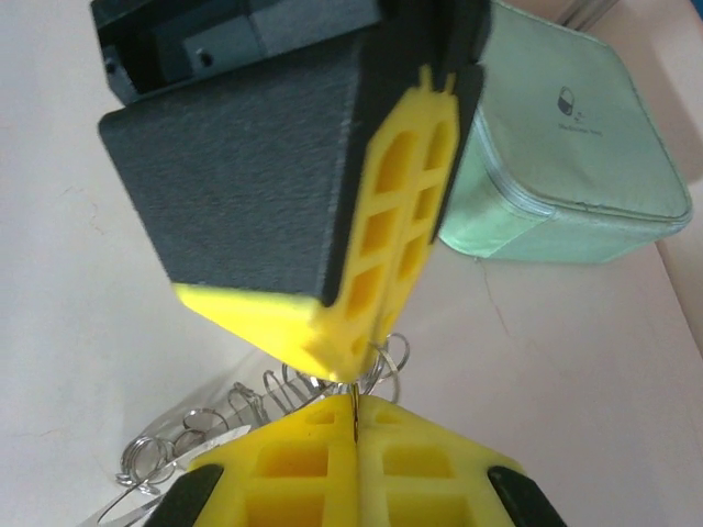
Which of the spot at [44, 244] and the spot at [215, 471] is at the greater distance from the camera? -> The spot at [44, 244]
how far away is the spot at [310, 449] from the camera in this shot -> 7.1 cm
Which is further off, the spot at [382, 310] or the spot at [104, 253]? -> The spot at [104, 253]
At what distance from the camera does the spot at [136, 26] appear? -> 7.6 cm
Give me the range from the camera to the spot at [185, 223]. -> 7.5 cm
